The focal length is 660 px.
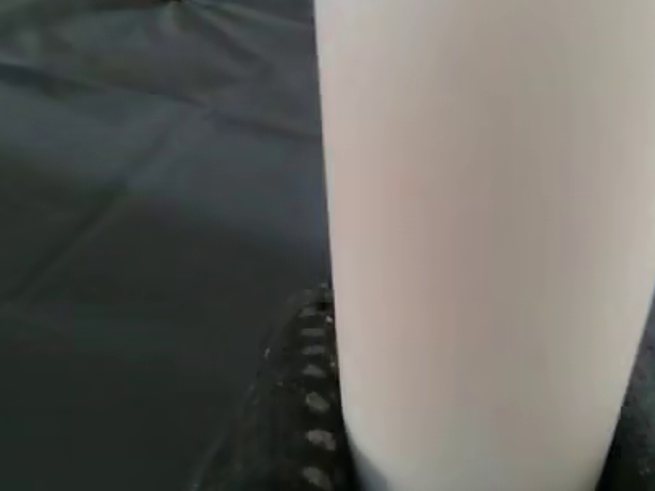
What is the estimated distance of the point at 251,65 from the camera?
0.464 metres

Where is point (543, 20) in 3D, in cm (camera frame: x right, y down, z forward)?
(1.7, -1.8, 5.0)

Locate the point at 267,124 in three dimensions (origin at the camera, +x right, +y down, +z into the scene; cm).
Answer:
(-3.4, -7.1, 39.4)

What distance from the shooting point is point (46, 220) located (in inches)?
12.02

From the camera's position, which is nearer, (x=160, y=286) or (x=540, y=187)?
(x=540, y=187)

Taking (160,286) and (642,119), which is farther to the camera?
(160,286)

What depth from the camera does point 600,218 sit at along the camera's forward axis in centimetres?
5.3

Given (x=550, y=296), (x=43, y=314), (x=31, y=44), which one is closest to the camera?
(x=550, y=296)

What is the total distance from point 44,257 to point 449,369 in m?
0.262

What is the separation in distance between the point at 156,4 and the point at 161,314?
36.9 cm

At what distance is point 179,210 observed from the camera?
318 mm

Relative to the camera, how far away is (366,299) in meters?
0.056

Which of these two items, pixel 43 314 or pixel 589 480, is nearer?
pixel 589 480

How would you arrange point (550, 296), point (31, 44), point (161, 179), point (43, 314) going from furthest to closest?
point (31, 44) → point (161, 179) → point (43, 314) → point (550, 296)

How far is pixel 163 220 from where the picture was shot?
311 millimetres

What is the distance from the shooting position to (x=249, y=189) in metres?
0.336

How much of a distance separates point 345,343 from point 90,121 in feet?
1.177

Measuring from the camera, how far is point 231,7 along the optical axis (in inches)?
21.80

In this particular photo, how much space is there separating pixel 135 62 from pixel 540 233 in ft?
1.456

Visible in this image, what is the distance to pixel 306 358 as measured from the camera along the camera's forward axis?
6.8 cm

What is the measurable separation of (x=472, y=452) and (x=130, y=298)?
0.228 meters

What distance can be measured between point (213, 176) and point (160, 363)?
13.1cm

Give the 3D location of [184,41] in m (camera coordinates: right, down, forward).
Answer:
(-0.102, -0.147, 0.489)
